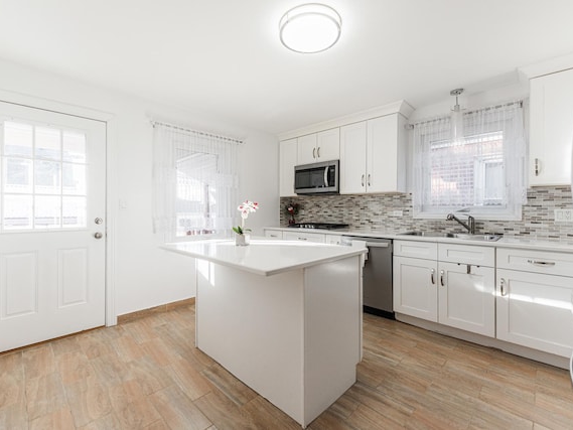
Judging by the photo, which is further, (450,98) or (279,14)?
(450,98)

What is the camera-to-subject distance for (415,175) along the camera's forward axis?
3150mm

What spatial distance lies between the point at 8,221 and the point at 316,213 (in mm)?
3328

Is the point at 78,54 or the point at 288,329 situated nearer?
the point at 288,329

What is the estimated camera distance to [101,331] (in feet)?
8.46

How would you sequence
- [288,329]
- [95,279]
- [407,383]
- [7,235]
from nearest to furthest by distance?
1. [288,329]
2. [407,383]
3. [7,235]
4. [95,279]

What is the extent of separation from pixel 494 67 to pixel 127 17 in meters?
2.74

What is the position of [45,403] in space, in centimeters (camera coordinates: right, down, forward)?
(-141, 110, 162)

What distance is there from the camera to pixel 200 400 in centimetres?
164

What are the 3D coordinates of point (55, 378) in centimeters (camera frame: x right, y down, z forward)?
(-155, 110, 187)

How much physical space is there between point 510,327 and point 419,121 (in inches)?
86.3

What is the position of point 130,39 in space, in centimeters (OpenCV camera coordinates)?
(-107, -121, 190)

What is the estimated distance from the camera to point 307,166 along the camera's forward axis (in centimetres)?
381

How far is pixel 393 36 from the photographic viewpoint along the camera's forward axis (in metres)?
1.85

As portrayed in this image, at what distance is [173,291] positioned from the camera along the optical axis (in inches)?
125

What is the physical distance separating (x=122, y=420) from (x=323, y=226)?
2.82 m

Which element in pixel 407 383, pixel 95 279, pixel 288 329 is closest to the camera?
pixel 288 329

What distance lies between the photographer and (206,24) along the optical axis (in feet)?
5.76

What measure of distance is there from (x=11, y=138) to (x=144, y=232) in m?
1.27

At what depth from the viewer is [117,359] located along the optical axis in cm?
211

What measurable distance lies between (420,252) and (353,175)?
122cm

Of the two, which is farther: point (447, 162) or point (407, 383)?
point (447, 162)

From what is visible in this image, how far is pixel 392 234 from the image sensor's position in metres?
2.98
